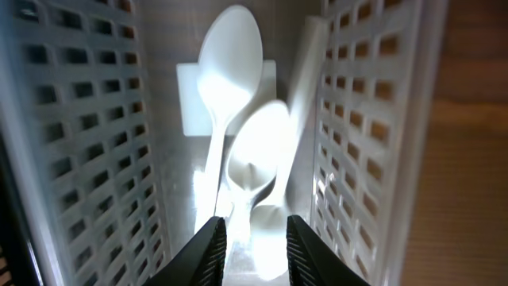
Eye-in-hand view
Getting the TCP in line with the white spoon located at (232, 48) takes 0 in left and 2 in up.
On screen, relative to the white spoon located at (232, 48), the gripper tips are lower.
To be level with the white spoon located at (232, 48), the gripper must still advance 3 in.
